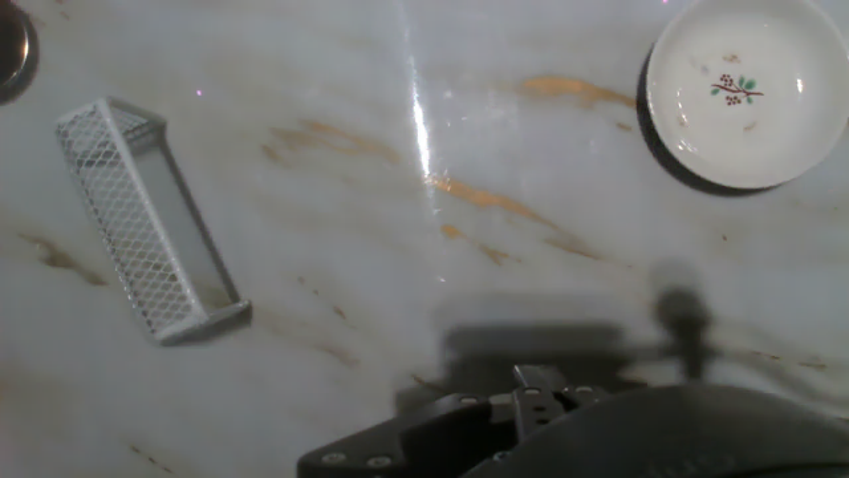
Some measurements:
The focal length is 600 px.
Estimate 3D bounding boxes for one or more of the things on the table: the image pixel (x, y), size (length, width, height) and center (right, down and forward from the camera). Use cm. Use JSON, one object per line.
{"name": "white metal mesh rack", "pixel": [174, 279], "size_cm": [11.2, 5.1, 6.4], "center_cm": [-14.0, -0.4, 30.1]}

